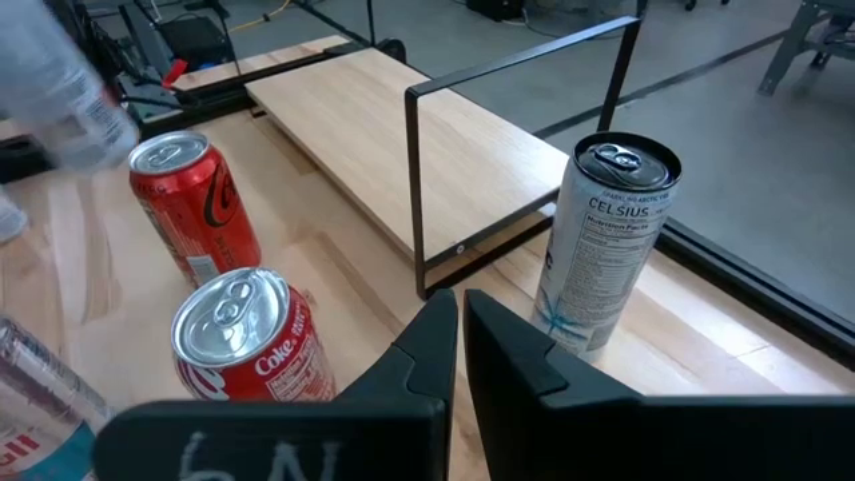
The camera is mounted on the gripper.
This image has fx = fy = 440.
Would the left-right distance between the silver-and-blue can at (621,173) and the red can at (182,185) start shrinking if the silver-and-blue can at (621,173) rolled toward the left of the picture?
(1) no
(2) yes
2
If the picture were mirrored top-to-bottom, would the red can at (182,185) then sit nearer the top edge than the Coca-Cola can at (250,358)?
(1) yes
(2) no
2
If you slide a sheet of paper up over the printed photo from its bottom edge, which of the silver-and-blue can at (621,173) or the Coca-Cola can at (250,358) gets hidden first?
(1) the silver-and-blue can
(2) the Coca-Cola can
2
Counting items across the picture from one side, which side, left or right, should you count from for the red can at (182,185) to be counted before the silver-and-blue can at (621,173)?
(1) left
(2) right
1
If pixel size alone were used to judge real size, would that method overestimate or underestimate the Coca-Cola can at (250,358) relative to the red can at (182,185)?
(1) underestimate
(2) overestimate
2
